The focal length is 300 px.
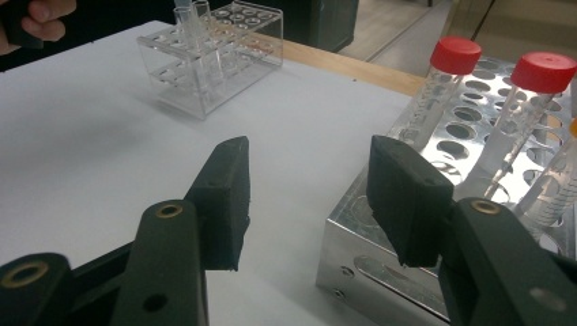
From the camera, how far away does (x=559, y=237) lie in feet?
0.442

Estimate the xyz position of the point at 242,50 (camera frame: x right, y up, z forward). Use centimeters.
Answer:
(-5.2, 12.9, 34.1)

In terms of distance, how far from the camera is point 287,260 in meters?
0.206

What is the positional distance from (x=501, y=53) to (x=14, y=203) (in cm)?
155.5

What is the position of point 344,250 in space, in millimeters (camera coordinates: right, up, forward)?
(29, -45, 150)

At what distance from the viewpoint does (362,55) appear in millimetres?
2043

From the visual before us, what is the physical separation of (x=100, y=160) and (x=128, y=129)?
1.92 inches

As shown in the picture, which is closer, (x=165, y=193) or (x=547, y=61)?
(x=547, y=61)

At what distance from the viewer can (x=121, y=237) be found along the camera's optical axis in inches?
8.54

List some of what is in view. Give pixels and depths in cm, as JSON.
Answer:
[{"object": "metal rack", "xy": [368, 245], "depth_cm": 13.7}]

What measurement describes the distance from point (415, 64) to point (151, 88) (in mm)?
1967

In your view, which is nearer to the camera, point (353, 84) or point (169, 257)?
point (169, 257)

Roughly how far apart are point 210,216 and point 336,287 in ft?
0.418

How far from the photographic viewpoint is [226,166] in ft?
0.281

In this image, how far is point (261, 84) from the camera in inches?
14.83

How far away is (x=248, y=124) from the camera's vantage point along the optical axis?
1.043ft

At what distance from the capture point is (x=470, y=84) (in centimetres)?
23.7

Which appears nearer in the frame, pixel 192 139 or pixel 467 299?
pixel 467 299
